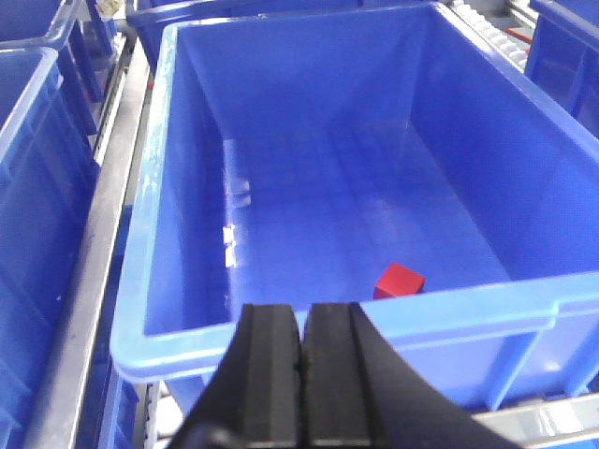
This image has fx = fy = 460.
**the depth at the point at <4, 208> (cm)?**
38.4

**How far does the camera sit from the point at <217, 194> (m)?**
0.583

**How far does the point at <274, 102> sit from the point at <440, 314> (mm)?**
473

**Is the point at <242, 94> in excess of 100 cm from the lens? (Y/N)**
N

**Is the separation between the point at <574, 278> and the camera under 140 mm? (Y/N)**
N

